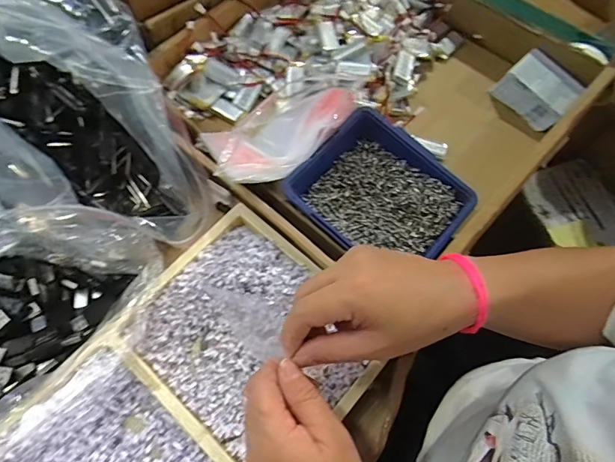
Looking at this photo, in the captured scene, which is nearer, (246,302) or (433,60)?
(246,302)

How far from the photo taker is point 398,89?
464mm

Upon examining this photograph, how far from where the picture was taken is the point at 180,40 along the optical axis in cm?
45.5

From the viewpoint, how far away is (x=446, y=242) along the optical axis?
382 mm

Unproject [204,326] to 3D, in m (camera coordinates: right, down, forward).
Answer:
(-0.090, 0.083, 0.372)

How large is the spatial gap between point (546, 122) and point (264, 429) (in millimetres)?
421

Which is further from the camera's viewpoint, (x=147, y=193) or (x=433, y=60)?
(x=433, y=60)

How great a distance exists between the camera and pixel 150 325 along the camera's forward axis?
0.37 m

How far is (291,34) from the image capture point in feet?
1.62

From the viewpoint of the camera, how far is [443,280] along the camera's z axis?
10.60 inches

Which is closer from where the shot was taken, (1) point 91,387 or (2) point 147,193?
(1) point 91,387

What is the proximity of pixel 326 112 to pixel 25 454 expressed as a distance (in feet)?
1.20

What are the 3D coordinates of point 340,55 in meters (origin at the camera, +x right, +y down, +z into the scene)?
(0.036, -0.192, 0.468)

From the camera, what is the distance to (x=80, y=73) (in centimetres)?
35.2

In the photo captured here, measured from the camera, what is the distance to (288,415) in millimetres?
252

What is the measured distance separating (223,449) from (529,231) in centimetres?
48.3

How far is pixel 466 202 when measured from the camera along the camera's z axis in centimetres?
38.7

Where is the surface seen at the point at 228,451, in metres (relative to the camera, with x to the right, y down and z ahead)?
(-0.061, 0.168, 0.327)

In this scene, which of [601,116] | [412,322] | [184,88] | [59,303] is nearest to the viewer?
[412,322]

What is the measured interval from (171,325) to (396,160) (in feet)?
0.83

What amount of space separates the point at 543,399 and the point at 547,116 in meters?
0.31

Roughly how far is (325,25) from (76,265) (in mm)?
350

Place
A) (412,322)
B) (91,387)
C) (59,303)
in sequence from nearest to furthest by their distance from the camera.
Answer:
(412,322), (91,387), (59,303)
